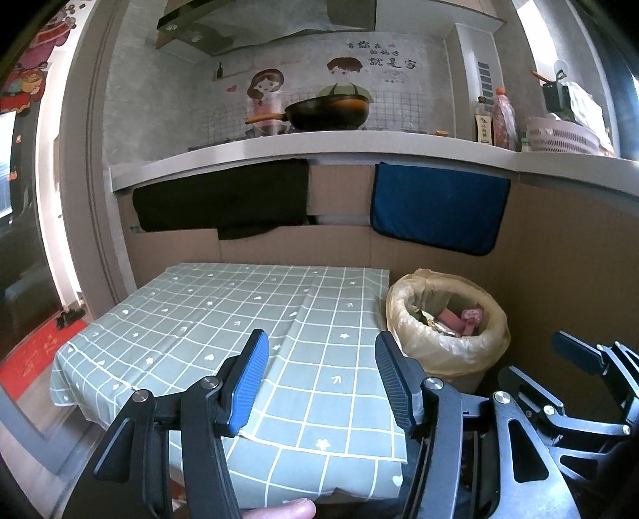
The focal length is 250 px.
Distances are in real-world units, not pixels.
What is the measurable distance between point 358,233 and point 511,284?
464mm

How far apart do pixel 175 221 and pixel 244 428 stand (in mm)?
689

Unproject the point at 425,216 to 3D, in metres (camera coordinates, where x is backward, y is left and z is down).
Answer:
(-0.562, -0.259, -0.130)

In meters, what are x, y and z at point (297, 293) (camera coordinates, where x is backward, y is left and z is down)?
(-0.519, 0.050, 0.052)

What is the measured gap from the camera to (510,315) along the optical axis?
529 mm

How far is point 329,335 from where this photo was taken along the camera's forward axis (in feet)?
1.259

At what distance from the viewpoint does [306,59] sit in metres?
0.870

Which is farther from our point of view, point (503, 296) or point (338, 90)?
point (338, 90)

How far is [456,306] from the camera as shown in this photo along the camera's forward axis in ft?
1.582

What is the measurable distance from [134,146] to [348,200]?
3.080ft

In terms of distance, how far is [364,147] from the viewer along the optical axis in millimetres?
509

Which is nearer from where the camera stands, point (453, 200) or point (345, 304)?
point (345, 304)

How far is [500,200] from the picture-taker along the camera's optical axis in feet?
1.648

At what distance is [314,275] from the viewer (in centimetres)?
60.6

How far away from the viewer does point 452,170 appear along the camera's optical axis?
0.508 metres

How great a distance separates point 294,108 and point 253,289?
595 mm

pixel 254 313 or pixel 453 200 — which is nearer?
pixel 254 313

